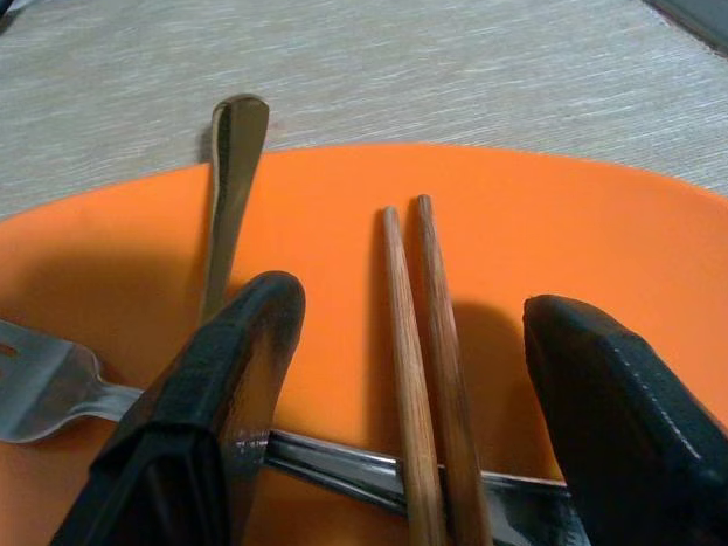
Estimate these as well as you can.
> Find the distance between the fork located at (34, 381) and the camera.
11.5 cm
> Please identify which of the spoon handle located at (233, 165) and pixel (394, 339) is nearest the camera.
Pixel (394, 339)
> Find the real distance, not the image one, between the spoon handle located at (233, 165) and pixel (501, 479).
11.9 cm
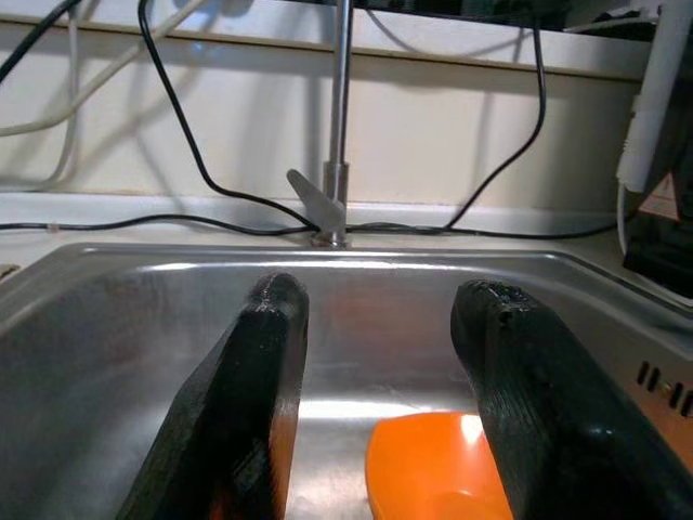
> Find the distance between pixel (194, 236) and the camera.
47.8 cm
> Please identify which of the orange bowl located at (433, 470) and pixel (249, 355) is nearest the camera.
Pixel (249, 355)
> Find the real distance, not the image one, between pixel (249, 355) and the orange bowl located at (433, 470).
39.9 cm
